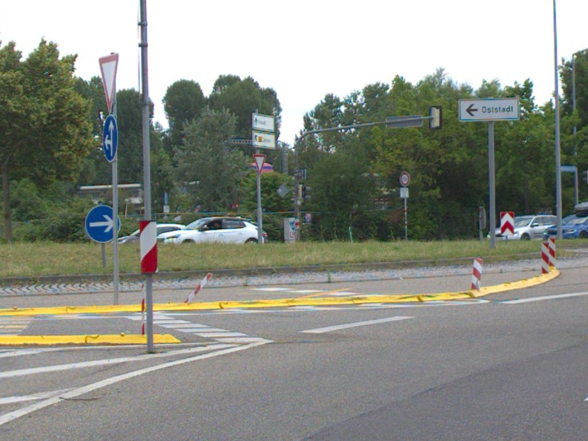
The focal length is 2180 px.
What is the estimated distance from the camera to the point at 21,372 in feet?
59.7

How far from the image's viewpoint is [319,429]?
14338 millimetres

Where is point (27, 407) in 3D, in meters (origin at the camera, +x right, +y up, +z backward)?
(-1.90, -1.32, -15.50)

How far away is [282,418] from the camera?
49.0 feet

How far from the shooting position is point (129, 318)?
25338 mm

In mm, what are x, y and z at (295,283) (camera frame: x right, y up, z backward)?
(26, -941, -32880)

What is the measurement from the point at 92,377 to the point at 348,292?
43.5 ft

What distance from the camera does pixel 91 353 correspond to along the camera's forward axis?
20.6 meters

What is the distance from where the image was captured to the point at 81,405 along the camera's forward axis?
613 inches

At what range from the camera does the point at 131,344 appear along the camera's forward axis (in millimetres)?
21302

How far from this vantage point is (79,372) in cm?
1830

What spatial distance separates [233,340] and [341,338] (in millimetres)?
1213

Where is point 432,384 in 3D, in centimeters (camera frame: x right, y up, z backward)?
(111, -130, -1740)

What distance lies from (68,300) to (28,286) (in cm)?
232

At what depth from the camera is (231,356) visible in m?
20.0
